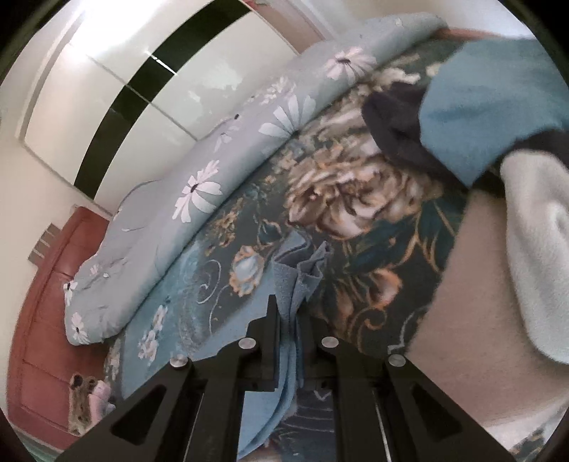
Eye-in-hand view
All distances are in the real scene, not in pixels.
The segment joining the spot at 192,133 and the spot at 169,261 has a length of 134 centimetres.
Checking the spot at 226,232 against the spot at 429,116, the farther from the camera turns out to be the spot at 226,232.
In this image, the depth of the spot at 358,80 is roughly 34 centimetres.
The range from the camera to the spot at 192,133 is 143 centimetres.
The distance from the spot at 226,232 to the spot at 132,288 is 47 centimetres.
